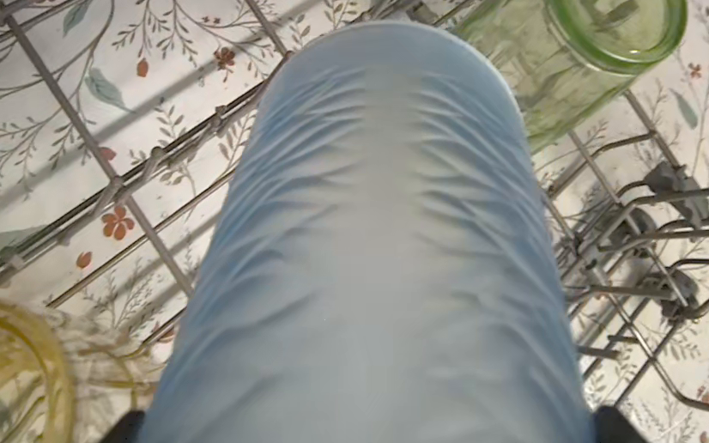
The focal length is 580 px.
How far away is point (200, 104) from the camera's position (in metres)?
0.337

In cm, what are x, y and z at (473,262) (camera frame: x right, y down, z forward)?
(1.8, 0.5, 8.8)

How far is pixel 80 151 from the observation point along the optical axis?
31.8 cm

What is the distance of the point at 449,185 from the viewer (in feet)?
0.319

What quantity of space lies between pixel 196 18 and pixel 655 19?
252 millimetres

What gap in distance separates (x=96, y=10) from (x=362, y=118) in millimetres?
280

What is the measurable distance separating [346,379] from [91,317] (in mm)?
277

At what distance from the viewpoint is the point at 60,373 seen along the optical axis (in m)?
0.153

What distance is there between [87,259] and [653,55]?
0.939 ft

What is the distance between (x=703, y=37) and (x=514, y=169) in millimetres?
464

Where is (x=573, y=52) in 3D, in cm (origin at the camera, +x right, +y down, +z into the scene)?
(8.3, -6.0, 20.9)

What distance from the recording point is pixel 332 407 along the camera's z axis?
73 mm

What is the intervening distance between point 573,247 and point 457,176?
12.99 inches

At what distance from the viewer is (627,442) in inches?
3.54

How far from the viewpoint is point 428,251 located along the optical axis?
0.088m

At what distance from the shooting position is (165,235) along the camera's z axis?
12.92 inches

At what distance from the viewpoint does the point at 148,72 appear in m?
0.330

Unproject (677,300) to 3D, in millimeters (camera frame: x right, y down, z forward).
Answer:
(213, 46, 391)
